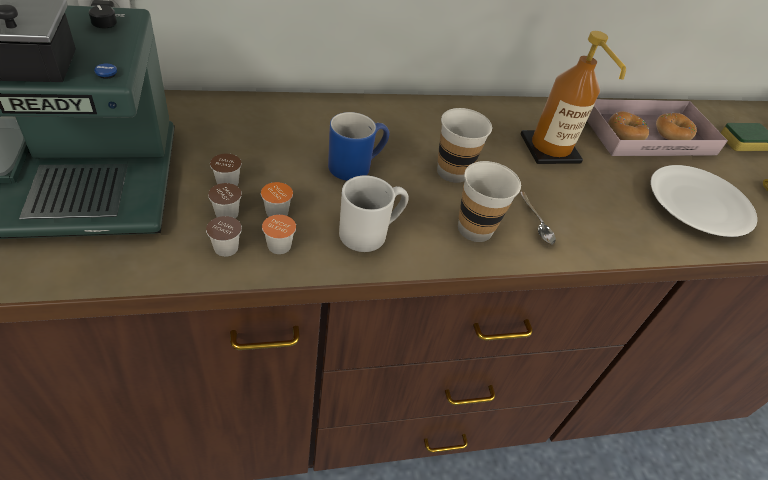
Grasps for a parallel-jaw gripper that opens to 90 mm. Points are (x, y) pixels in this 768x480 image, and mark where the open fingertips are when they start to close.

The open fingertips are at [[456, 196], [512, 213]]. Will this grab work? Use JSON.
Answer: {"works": true}

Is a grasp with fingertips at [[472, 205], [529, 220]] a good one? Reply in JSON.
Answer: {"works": false, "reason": "finger_hits_object"}

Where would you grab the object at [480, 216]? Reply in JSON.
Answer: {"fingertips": [[455, 195], [507, 216]]}

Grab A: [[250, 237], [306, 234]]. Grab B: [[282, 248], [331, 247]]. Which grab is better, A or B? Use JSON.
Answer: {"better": "A", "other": "finger_hits_object"}

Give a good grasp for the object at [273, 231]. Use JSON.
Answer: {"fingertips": [[255, 240], [302, 240]]}

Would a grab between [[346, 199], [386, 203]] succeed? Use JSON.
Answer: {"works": false, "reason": "too_narrow"}

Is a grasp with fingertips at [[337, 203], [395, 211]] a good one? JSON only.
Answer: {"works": true}

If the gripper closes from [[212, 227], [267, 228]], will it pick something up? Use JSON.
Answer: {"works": false, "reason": "slips"}

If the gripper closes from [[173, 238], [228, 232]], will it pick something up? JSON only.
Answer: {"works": false, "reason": "finger_hits_object"}

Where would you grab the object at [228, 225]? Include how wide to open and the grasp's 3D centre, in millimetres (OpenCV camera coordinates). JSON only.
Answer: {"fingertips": [[201, 245], [249, 239]], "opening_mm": 71, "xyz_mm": [-239, 4, 832]}

